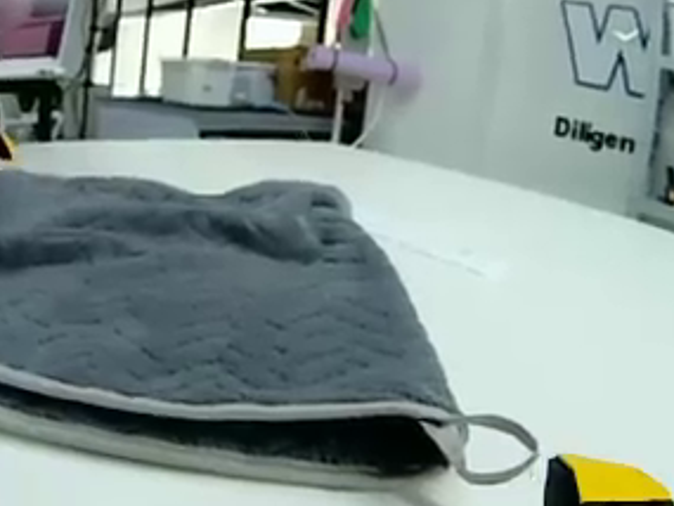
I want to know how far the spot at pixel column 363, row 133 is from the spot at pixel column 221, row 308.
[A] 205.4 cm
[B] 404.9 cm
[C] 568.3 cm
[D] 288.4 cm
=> D
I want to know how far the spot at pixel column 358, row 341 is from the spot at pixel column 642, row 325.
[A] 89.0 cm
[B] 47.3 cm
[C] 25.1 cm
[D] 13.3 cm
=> C
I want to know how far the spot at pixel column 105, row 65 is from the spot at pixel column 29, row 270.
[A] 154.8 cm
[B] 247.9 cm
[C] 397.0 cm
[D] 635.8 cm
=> D
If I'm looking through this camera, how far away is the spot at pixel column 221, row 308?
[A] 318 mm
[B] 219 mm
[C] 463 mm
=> B
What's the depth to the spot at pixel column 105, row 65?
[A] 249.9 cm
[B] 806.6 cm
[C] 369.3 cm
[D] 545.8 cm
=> D
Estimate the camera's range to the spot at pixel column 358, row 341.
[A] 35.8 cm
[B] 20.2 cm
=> B
